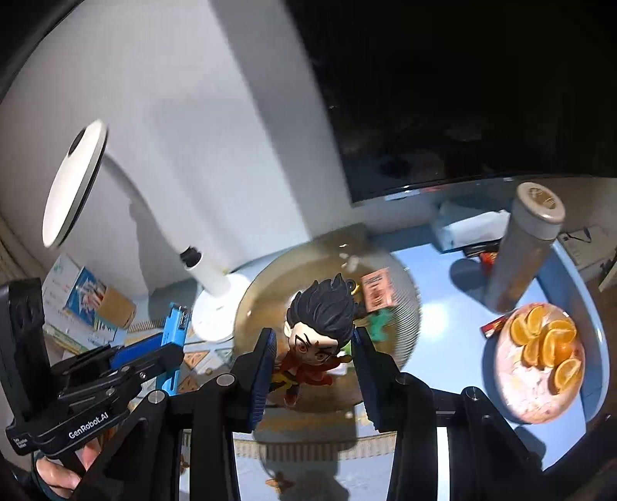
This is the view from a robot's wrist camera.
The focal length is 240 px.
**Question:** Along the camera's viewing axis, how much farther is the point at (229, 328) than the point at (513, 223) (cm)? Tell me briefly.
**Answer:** 22.1 cm behind.

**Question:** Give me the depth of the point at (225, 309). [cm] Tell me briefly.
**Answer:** 44.8 cm or so.

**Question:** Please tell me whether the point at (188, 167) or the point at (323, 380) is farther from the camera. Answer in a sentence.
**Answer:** The point at (188, 167) is the farther one.

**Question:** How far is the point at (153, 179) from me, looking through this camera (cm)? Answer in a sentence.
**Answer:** The point at (153, 179) sits about 33.5 cm away.

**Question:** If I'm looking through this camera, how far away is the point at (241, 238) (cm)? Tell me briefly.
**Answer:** 46.1 cm.

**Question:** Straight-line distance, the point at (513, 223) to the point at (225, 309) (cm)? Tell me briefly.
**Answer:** 49.2 cm or so.

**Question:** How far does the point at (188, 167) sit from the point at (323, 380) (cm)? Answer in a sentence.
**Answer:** The distance is about 37.8 cm.

